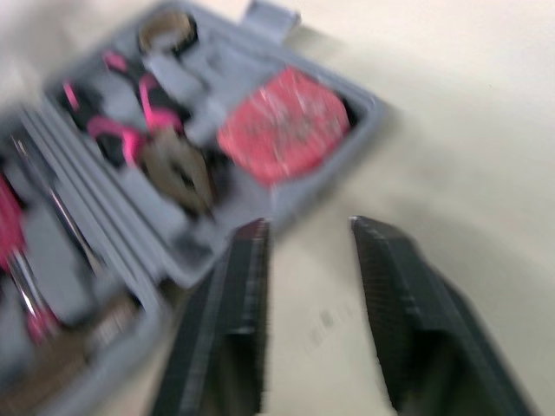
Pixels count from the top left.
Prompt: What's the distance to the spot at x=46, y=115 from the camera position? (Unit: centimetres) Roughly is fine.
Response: About 21 cm.

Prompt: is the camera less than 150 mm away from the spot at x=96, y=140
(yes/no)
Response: No.

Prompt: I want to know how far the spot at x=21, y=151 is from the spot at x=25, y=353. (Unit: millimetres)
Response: About 127 mm.

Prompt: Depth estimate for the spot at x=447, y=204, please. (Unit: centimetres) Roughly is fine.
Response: About 14 cm.

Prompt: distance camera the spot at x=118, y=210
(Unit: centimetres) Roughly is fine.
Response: About 16 cm.

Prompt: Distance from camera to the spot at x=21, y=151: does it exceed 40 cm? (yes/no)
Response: No.

